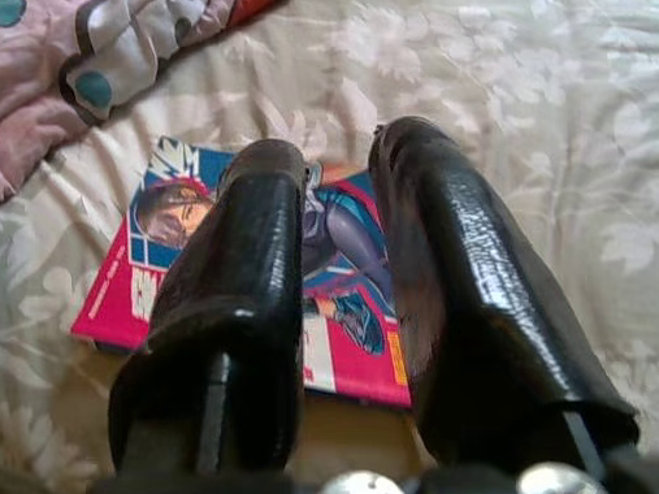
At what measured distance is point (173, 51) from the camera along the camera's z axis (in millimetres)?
331

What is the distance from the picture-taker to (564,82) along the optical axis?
0.326 meters

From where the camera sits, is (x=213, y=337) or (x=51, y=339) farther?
(x=51, y=339)

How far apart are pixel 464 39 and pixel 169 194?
0.224m

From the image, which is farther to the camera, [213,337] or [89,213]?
[89,213]

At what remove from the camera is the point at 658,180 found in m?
0.287

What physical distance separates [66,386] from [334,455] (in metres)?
0.131

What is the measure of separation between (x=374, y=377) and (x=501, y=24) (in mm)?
270

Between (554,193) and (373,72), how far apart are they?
137mm

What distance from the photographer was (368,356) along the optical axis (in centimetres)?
23.0

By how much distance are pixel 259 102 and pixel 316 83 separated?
0.039 meters

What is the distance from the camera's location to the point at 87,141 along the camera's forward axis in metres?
0.311

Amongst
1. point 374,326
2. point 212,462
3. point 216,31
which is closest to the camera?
point 212,462

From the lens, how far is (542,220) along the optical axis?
0.910 ft

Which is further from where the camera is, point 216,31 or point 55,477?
point 216,31

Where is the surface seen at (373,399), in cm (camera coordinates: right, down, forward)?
(1.9, 6.5, 22.3)

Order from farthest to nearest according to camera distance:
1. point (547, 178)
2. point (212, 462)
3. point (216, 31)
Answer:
1. point (216, 31)
2. point (547, 178)
3. point (212, 462)

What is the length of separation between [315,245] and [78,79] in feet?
0.594

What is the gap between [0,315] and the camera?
0.258 meters

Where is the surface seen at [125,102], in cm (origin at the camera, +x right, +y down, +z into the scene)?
(-13.0, -9.2, 32.3)

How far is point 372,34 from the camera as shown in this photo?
35.0 cm

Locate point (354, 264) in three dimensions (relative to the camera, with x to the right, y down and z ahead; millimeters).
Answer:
(12, 8, 253)

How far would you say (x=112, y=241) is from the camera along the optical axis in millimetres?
276
